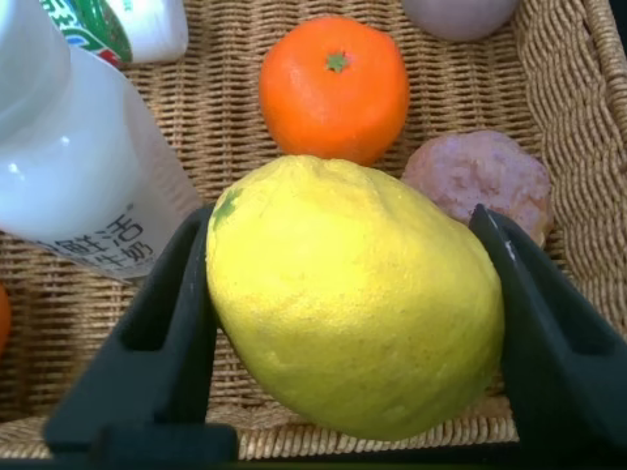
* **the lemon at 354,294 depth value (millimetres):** 79
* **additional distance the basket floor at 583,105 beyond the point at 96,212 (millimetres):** 89
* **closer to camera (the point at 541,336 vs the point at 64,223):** point at 541,336
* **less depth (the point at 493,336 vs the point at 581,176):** point at 493,336
